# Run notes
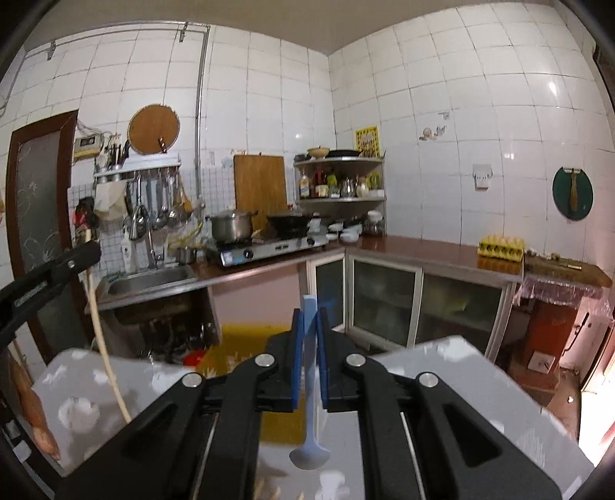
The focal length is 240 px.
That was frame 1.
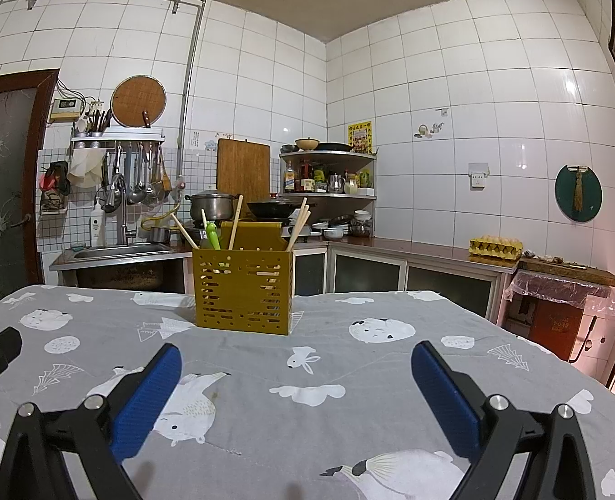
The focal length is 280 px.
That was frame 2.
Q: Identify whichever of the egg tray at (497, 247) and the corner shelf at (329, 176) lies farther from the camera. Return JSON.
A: {"result": "corner shelf"}
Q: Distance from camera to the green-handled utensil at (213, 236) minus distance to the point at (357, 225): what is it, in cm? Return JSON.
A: {"result_cm": -166.3}
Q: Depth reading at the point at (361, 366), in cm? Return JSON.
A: {"result_cm": 32.4}
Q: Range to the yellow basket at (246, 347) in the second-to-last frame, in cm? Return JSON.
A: {"result_cm": 30.0}
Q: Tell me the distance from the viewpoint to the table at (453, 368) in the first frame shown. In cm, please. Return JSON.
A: {"result_cm": 36.5}
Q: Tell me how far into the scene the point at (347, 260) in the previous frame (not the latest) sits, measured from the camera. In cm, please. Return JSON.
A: {"result_cm": 154.8}
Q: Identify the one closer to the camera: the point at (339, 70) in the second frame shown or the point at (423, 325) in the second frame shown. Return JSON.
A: {"result": "point at (423, 325) in the second frame shown"}
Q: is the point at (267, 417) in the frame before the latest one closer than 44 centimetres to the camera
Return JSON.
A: {"result": true}
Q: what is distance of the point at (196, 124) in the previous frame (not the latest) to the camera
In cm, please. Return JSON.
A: {"result_cm": 132.8}
